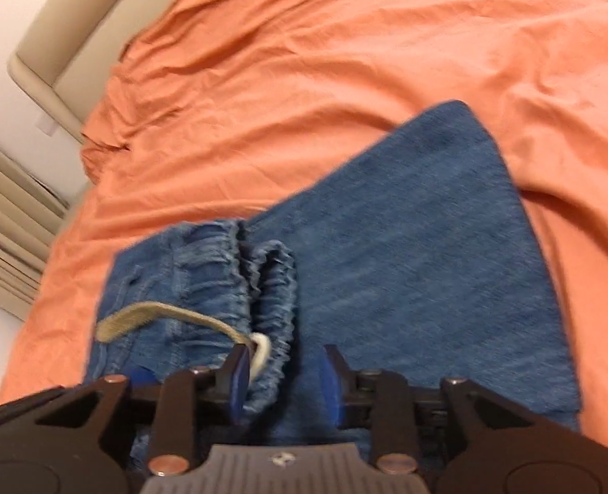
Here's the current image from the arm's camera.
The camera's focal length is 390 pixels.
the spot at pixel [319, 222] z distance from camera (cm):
28
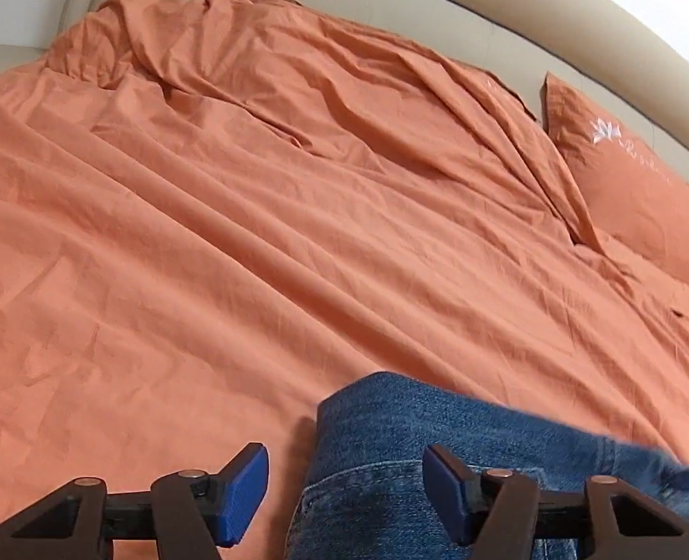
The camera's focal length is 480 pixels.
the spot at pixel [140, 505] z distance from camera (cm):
8
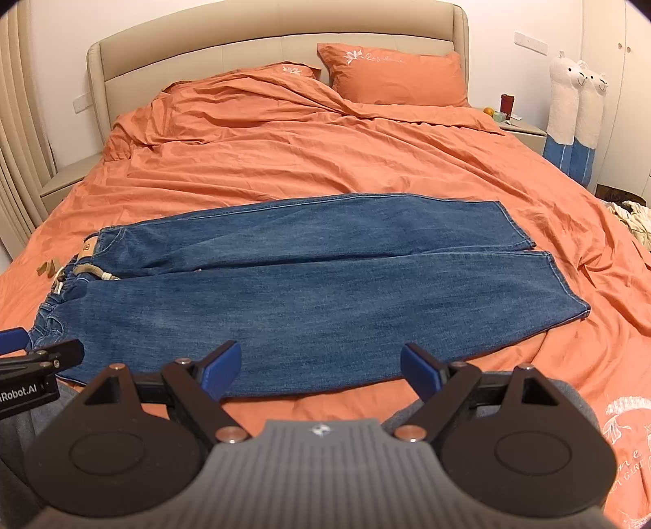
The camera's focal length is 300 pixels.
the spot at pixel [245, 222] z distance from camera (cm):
54
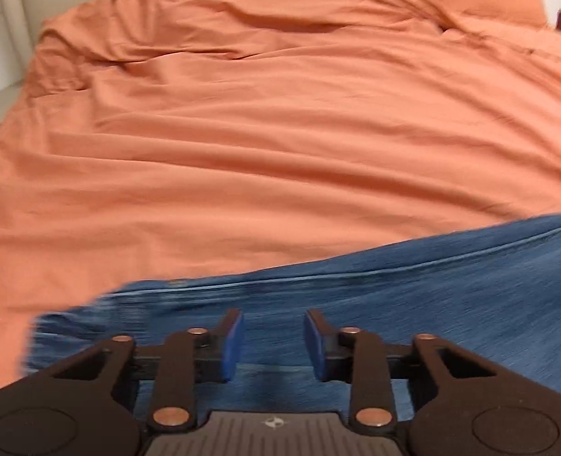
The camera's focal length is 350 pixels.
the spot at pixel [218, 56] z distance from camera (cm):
54
